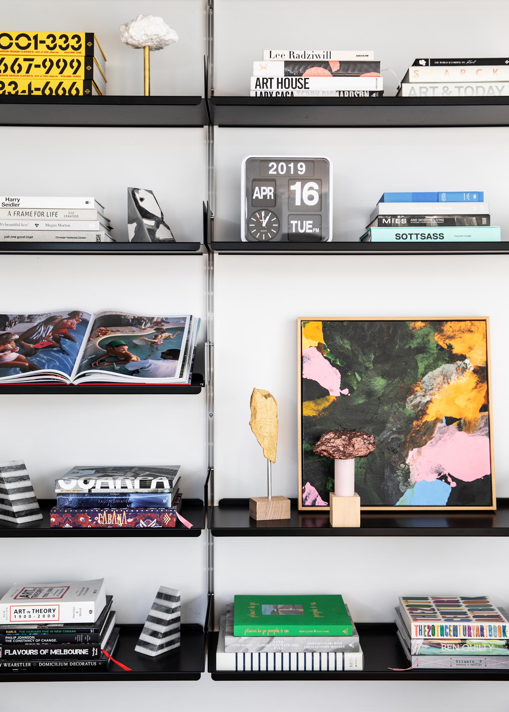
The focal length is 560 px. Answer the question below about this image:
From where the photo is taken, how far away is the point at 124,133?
1670mm

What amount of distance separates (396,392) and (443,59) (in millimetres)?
917

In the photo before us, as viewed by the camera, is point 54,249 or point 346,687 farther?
point 346,687

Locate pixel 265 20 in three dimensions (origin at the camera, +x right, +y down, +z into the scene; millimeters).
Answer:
(34, -1002, 1669)

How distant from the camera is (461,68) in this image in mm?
1474

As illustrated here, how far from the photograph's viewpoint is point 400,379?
64.4 inches

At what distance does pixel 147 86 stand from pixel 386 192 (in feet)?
2.40

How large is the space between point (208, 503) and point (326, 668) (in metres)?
0.54

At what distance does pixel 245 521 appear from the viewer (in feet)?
4.93

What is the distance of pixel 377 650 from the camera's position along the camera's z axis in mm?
1572

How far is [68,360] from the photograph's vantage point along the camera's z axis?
4.92 feet

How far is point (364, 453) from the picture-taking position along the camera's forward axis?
1.48 metres

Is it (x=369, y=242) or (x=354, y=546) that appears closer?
(x=369, y=242)

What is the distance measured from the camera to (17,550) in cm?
168

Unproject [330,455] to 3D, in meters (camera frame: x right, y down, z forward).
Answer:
(0.20, 0.27, 1.49)

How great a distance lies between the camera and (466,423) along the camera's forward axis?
1.62 metres

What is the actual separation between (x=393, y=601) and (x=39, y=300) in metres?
1.40

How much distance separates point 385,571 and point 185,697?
0.71 meters

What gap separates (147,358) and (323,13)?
1.16m

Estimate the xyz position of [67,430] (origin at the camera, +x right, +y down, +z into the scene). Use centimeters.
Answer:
(-56, 22, 167)
